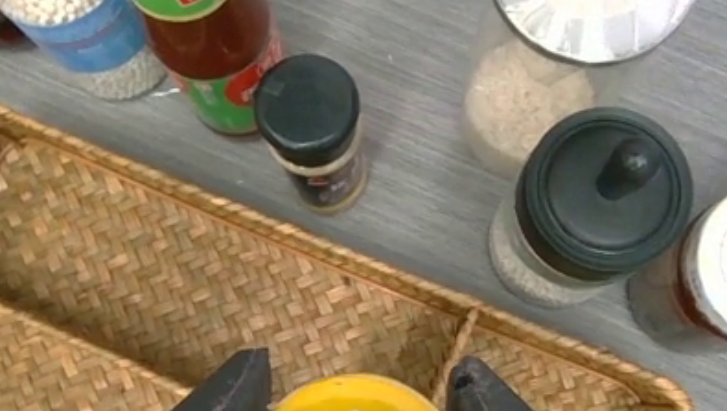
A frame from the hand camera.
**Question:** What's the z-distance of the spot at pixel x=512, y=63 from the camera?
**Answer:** 28.5 centimetres

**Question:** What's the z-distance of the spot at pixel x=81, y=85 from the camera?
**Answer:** 40.7 centimetres

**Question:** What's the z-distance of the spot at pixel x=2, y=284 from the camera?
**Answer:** 40.2 centimetres

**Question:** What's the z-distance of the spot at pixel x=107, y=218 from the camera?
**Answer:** 40.7 centimetres

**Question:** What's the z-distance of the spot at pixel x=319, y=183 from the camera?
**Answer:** 35.0 centimetres

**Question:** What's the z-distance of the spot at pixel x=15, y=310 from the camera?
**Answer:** 34.1 centimetres

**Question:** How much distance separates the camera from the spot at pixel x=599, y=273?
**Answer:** 29.4 centimetres

